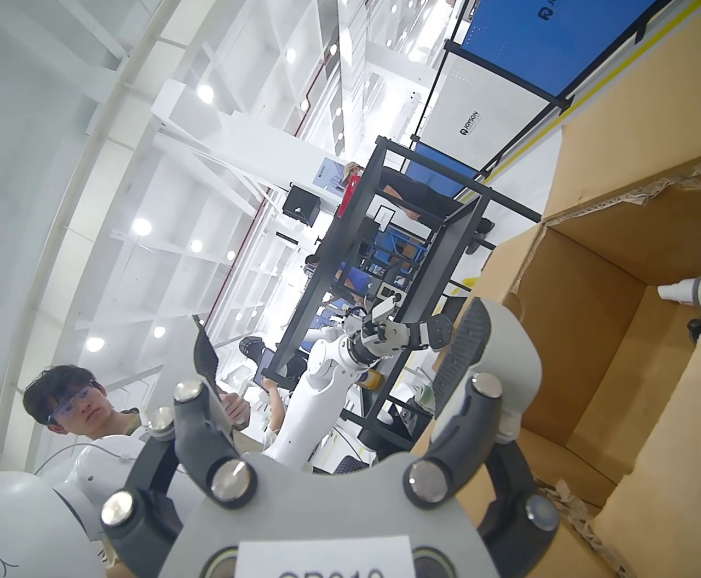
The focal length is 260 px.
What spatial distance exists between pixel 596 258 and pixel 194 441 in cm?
40.8

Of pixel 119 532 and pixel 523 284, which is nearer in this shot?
pixel 119 532

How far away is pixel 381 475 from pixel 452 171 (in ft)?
2.88

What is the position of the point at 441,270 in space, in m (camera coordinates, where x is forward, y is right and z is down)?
(0.768, 0.288, -0.056)

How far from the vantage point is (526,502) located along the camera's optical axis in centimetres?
6.2

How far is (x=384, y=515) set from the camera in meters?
0.06

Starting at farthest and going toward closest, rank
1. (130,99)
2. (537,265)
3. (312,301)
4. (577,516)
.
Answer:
(130,99)
(312,301)
(537,265)
(577,516)

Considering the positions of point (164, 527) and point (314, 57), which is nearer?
point (164, 527)

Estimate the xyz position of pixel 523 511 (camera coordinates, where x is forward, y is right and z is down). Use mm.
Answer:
(61, 45, 54)

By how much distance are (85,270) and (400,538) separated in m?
4.75

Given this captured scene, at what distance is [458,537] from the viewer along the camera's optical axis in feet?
0.17

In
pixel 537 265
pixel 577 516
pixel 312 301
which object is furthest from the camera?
pixel 312 301

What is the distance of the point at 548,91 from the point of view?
211.5 cm

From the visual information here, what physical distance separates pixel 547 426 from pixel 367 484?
359 mm

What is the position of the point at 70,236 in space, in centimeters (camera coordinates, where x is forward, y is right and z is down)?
(333.8, -363.6, -74.3)

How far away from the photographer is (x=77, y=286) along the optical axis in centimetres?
332.6

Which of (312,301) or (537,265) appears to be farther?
(312,301)

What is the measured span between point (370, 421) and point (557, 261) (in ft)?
2.18

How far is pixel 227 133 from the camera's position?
3.83m

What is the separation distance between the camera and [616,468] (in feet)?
0.77

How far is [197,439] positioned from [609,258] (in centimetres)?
41.0

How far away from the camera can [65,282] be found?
3.33 m

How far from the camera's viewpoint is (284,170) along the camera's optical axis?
379.8 cm
